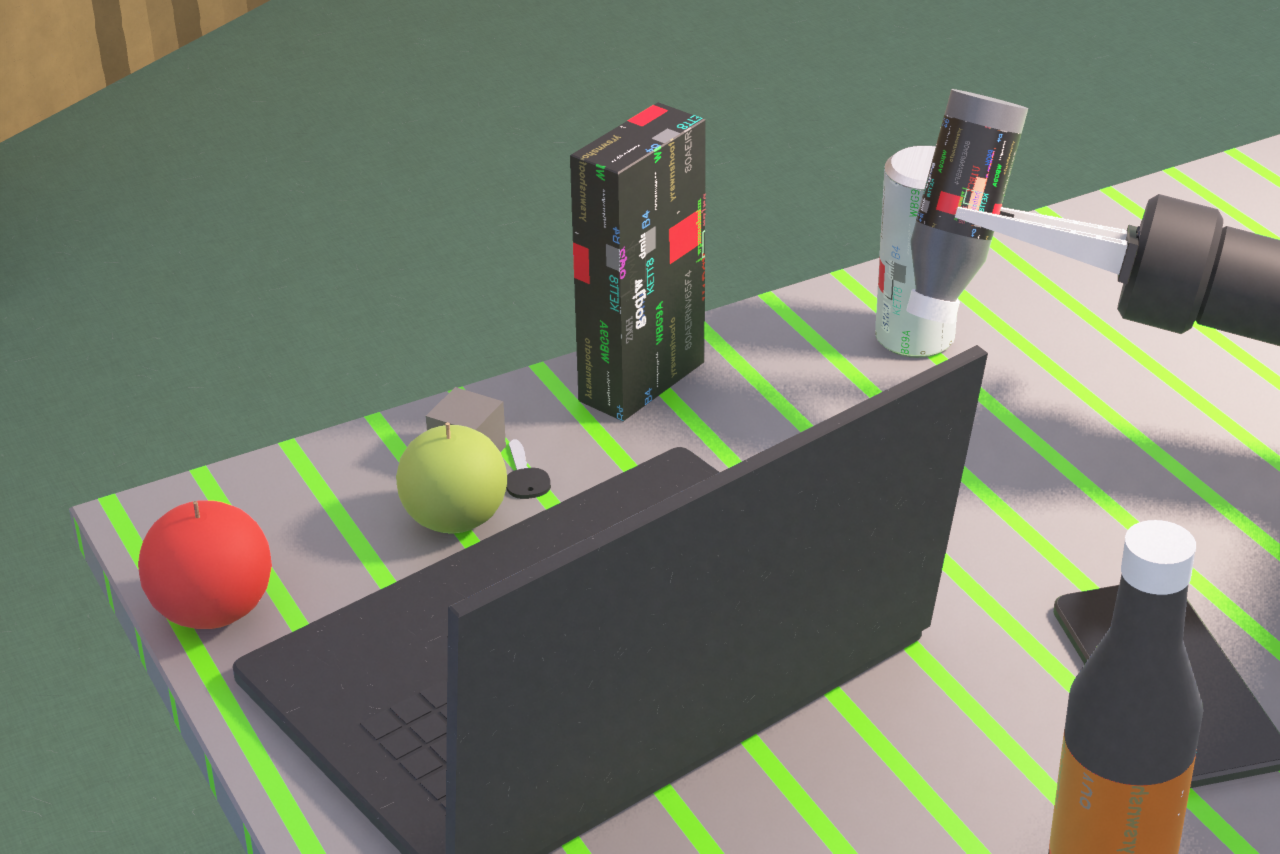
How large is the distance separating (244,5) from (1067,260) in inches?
109.55

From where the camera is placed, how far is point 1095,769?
3.387 feet

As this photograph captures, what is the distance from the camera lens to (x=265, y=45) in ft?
13.20

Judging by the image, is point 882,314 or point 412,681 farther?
point 882,314

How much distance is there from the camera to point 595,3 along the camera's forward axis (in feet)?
13.60

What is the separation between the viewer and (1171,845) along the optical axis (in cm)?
106.2

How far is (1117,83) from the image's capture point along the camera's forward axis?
3866 millimetres

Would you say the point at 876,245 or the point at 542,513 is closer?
the point at 542,513

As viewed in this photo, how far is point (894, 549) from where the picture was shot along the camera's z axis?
120.3 cm

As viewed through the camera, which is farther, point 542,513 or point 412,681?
point 542,513

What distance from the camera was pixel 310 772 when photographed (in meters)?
1.20

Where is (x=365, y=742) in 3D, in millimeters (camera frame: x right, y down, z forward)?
(-145, 166, 1205)

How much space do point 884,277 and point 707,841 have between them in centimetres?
46.7

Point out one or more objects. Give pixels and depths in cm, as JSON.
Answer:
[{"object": "key", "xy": [525, 476], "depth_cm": 140.7}, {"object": "laptop", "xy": [628, 628], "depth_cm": 108.1}]

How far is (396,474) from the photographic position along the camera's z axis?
4.447 feet

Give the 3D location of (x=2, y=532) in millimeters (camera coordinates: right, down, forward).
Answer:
(-810, 134, 2909)

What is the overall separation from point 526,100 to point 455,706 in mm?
2896

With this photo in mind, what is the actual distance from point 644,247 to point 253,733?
1.270 feet
